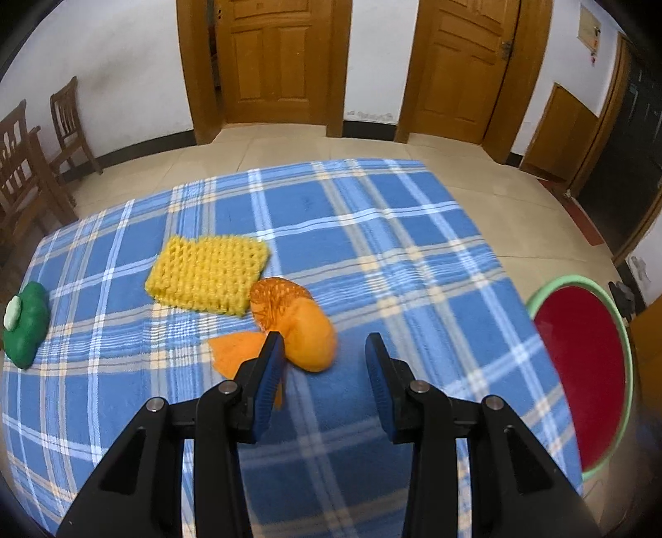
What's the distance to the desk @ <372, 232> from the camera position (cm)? The depth is 19.7 centimeters.
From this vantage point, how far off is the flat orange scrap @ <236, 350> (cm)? Around 12.9 centimeters.
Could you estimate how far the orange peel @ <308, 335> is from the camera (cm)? 12.1 centimeters or so.
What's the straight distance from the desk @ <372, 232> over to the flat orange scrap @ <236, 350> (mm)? About 133 millimeters, straight-line.
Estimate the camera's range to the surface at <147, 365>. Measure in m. 0.126 meters.
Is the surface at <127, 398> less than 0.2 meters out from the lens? Yes.
